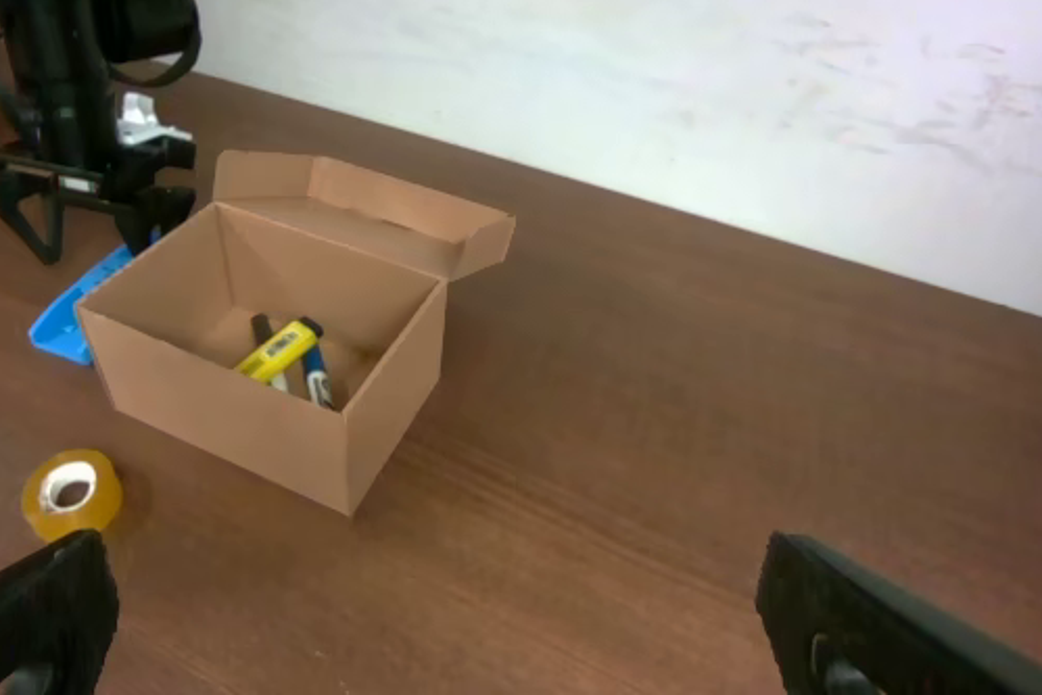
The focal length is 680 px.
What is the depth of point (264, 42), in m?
0.83
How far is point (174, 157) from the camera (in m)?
0.54
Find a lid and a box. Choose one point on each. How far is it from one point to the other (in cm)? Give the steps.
Lid: at (368, 205), depth ≈ 60.0 cm
Box: at (335, 245), depth ≈ 47.5 cm
Offset across the image ≈ 4.9 cm
Depth offset = 60.0 - 47.5 = 12.5 cm
Distance = sqrt(offset across the image^2 + depth offset^2) = sqrt(4.9^2 + 12.5^2) = 13.4 cm
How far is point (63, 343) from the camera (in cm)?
51.4
